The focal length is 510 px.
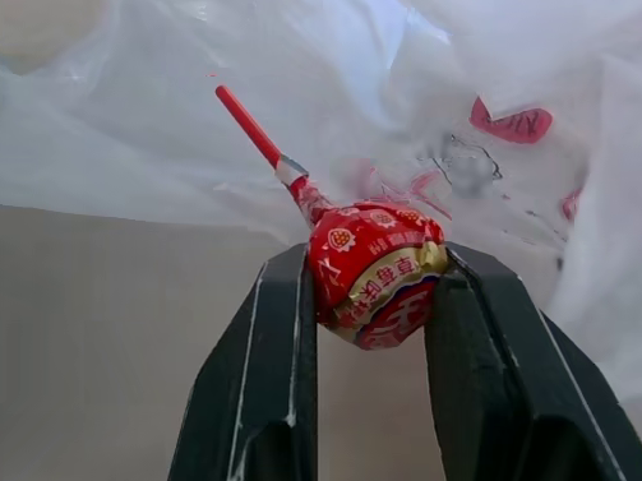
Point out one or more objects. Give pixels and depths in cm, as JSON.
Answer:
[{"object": "red lollipop", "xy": [370, 272], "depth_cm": 8.0}]

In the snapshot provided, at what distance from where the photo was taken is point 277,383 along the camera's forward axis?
6.2 centimetres

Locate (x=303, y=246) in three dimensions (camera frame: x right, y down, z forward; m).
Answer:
(-0.003, 0.001, 0.092)

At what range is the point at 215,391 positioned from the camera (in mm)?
63

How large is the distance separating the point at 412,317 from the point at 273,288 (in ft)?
0.08

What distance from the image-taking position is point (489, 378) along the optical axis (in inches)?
2.47

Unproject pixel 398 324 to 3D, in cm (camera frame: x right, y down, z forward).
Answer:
(1.3, 1.4, 8.4)

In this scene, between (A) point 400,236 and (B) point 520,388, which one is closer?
(B) point 520,388

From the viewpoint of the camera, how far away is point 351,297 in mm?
80

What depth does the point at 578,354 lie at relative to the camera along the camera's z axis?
66mm

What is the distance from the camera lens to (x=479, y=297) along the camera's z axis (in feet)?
0.24

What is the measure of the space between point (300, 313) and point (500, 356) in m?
0.03

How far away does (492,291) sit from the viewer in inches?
2.86

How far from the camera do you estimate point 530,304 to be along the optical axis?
7.1cm
